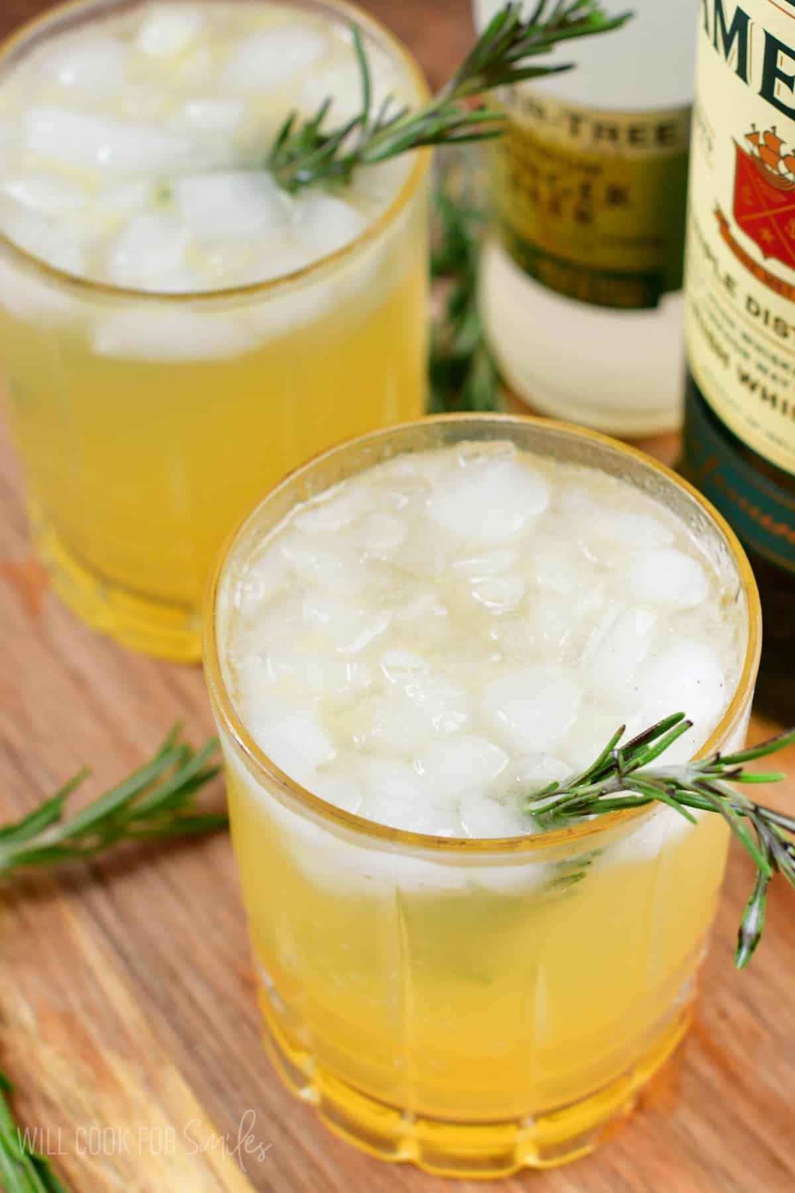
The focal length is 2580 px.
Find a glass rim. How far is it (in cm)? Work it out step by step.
Pixel: (470, 842)
Edges: (217, 714), (756, 604)
Apparent span = √((756 - 217)² + (714 - 604)²) = 550 px
Real span ≈ 8.3 cm
Depth = focal length × real span / apparent span = 2580 × 8.3 / 550 = 38.9 cm
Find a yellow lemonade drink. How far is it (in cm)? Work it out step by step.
Pixel: (438, 763)
Edges: (462, 1174), (486, 417)
Apparent span = √((486 - 462)² + (1174 - 417)²) = 757 px
Real span ≈ 12.2 cm
Depth = focal length × real span / apparent span = 2580 × 12.2 / 757 = 41.6 cm
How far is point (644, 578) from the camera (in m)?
0.42
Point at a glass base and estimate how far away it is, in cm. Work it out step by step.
Pixel: (471, 1137)
Edges: (285, 1083), (625, 1115)
Apparent span = √((625 - 285)² + (1115 - 1083)²) = 342 px
Real span ≈ 5.9 cm
Depth = focal length × real span / apparent span = 2580 × 5.9 / 342 = 44.5 cm
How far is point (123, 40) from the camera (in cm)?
54.0
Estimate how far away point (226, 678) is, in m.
0.41
